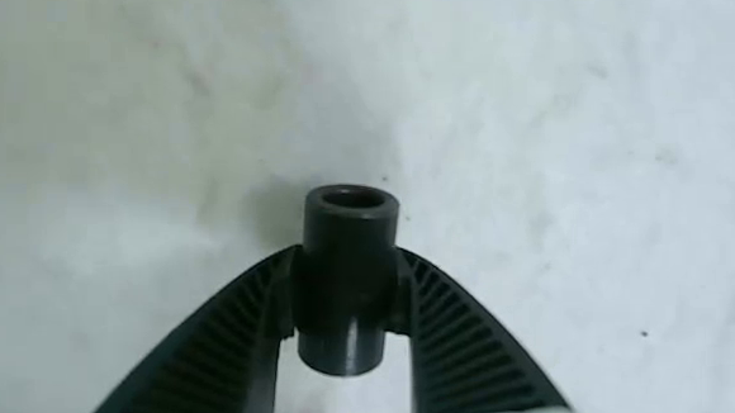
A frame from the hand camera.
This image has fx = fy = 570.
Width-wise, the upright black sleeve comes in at 24mm.
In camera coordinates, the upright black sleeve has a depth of 110mm.
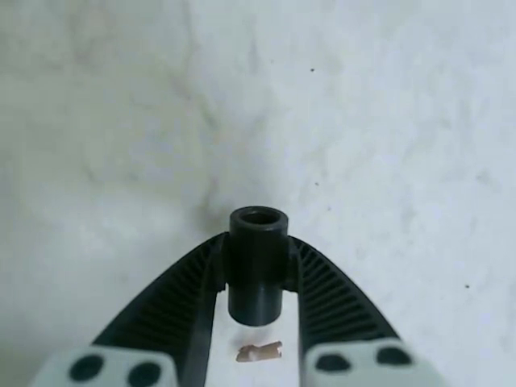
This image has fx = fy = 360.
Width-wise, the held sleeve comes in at 19mm.
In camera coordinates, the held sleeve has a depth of 115mm.
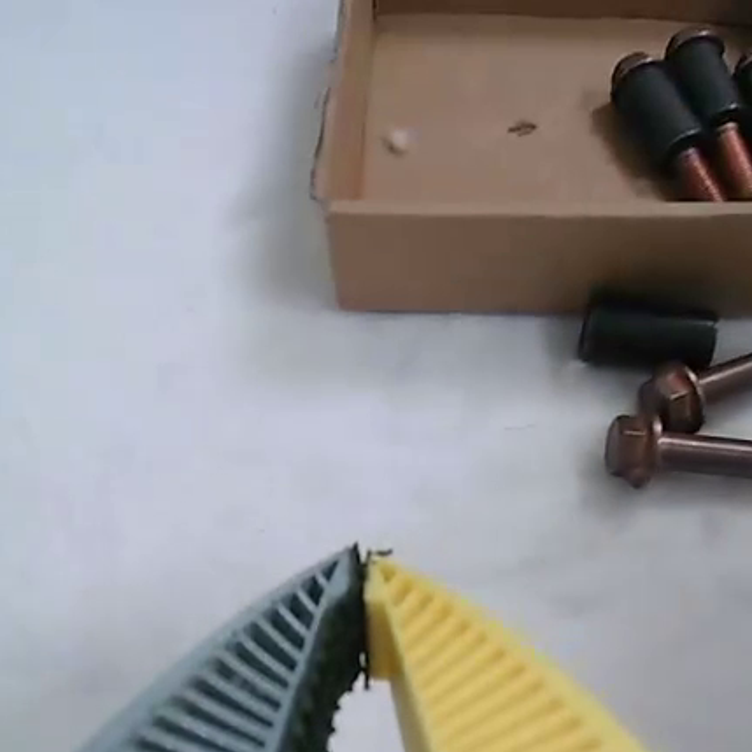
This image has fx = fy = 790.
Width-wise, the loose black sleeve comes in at 24mm.
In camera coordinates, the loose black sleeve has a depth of 287mm.
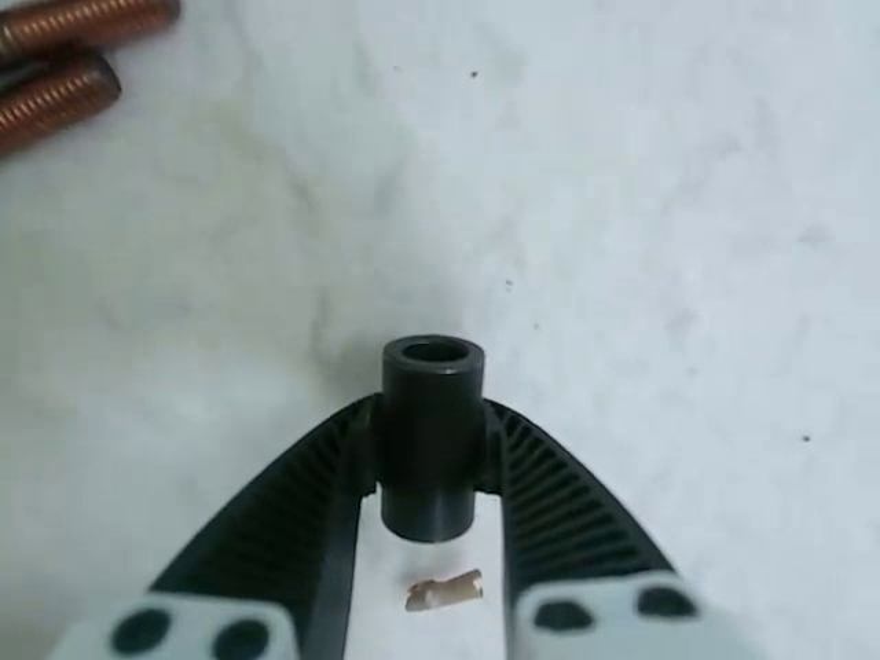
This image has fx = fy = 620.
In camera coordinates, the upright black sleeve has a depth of 110mm.
